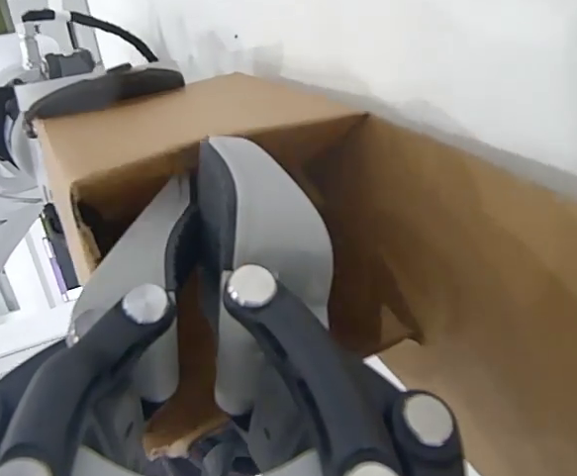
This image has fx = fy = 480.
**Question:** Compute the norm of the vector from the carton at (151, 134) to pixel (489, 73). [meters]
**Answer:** Around 0.083 m

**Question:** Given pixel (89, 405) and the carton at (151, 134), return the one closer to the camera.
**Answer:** Pixel (89, 405)

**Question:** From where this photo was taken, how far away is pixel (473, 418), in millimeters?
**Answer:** Around 125 mm

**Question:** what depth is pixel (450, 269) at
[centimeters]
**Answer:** Around 11.3 cm

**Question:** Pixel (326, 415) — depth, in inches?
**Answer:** Around 2.8 in

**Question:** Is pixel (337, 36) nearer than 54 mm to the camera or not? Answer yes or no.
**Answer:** No

